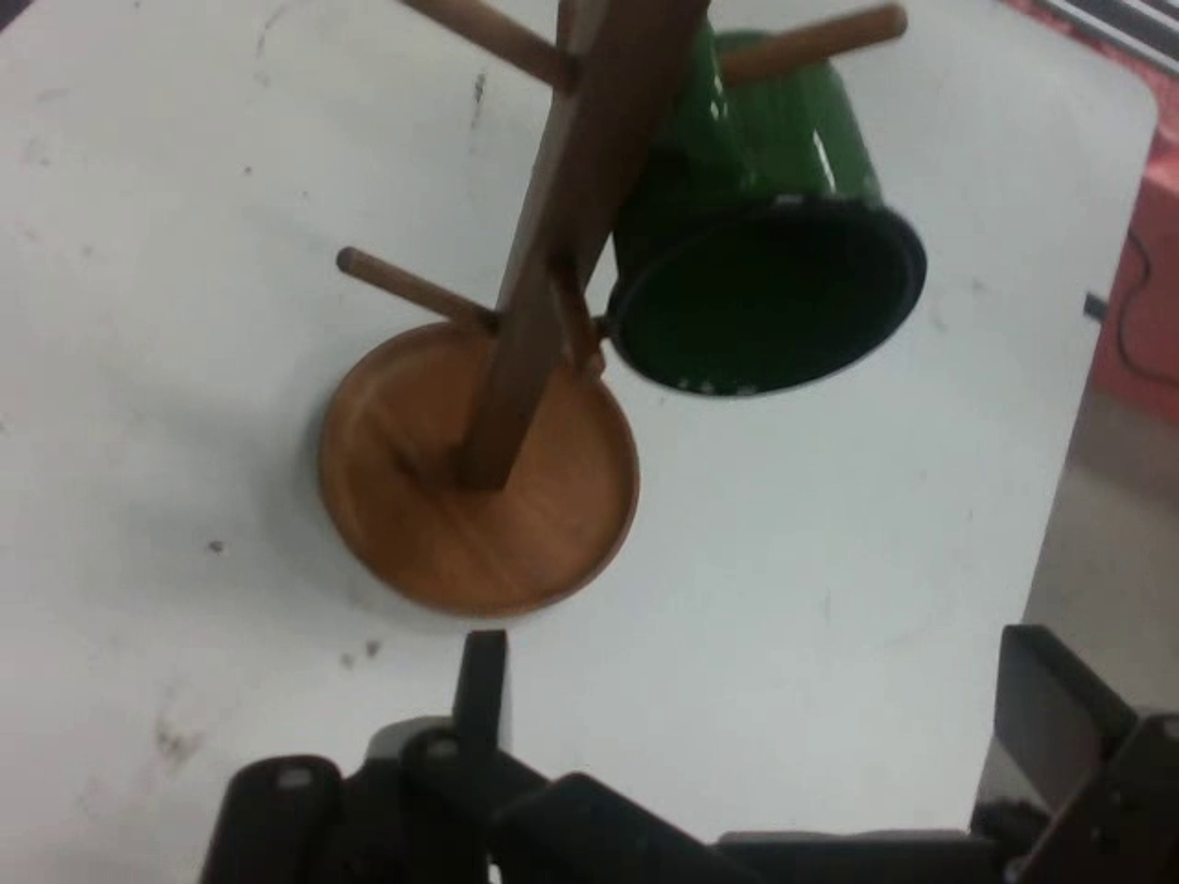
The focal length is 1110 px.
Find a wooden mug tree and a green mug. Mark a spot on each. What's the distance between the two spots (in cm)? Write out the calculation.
Wooden mug tree: pixel (481, 461), depth ≈ 48.8 cm
Green mug: pixel (767, 266), depth ≈ 36.0 cm
Offset across the image ≈ 12.3 cm
Depth offset = 48.8 - 36.0 = 12.8 cm
Straight-line distance = sqrt(offset across the image^2 + depth offset^2) = sqrt(12.3^2 + 12.8^2) = 17.8 cm
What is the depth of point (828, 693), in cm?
52.3
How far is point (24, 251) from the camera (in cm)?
52.6
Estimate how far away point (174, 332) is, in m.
0.526
